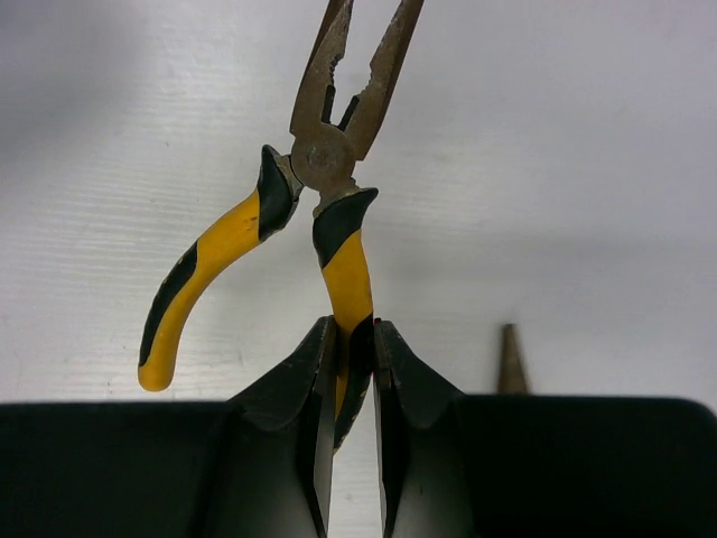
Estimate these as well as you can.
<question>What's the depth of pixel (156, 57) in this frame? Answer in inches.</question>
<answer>7.0 inches</answer>
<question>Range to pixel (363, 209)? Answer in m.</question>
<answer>0.132 metres</answer>
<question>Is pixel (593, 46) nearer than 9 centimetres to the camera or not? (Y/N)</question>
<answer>N</answer>
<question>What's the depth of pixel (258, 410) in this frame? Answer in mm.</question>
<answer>73 millimetres</answer>
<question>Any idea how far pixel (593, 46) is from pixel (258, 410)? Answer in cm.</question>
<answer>21.5 centimetres</answer>
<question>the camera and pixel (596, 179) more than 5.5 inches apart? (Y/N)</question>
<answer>Y</answer>
